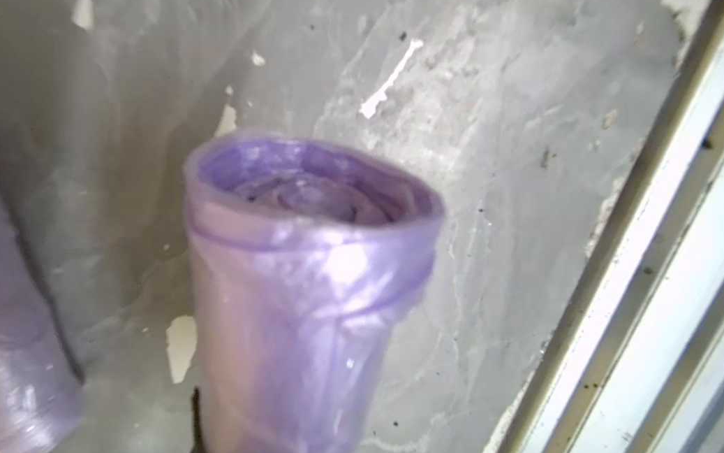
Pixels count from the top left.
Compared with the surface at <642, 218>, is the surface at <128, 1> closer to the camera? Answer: Yes
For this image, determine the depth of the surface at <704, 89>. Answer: 16.7 centimetres
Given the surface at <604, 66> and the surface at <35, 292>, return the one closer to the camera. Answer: The surface at <35, 292>
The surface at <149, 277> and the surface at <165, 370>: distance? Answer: 3.6 centimetres
